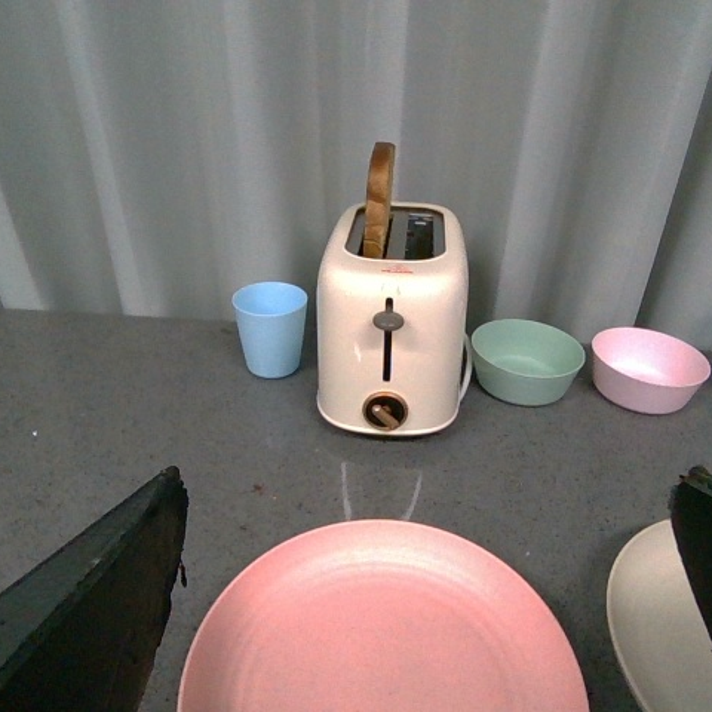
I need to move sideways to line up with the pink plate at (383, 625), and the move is three millimetres to the left.
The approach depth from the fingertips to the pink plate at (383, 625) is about one hundred eighty-one millimetres.
